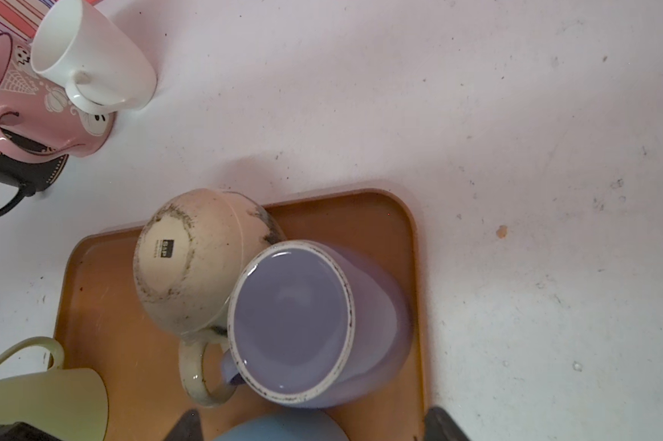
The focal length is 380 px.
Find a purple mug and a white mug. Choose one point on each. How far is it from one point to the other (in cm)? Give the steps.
Purple mug: pixel (318, 339), depth ≈ 18.7 cm
White mug: pixel (86, 57), depth ≈ 36.8 cm
Difference across the image ≈ 29.4 cm
Depth difference = 36.8 - 18.7 = 18.1 cm
Total distance = √(difference across the image² + depth difference²) = √(29.4² + 18.1²) = 34.5 cm
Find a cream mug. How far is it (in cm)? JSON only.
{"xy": [56, 399], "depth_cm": 32.9}
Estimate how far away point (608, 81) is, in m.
0.232
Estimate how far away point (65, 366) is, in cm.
40.1
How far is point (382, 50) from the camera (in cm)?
31.4
